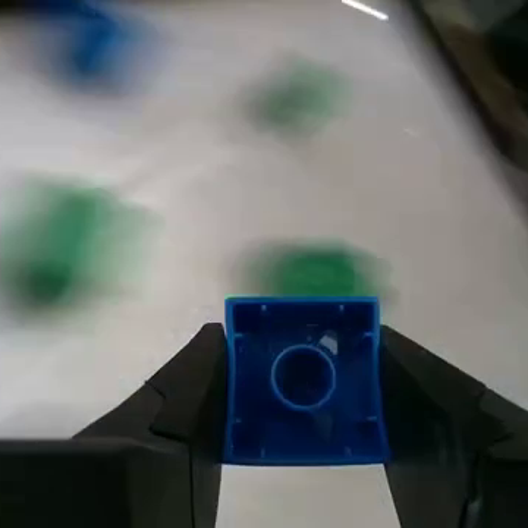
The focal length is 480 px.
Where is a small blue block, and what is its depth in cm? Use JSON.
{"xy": [302, 339], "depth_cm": 9.5}
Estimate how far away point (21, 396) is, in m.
0.145
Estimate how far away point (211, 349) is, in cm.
9.1
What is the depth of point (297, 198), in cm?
26.7
